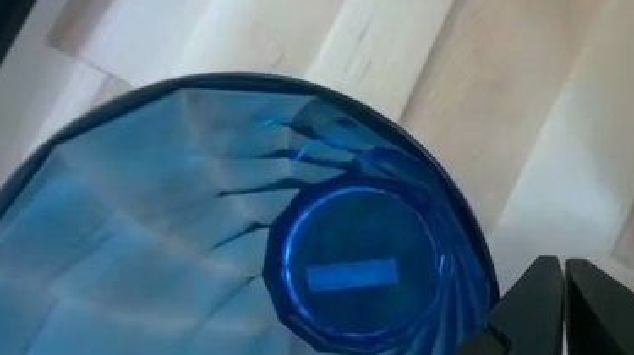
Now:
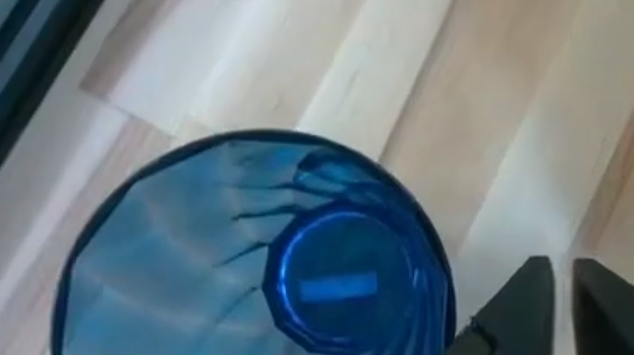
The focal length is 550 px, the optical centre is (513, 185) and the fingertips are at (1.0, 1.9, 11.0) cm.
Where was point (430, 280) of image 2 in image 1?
[460, 267]
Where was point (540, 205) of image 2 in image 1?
[585, 181]
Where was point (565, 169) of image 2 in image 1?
[614, 140]
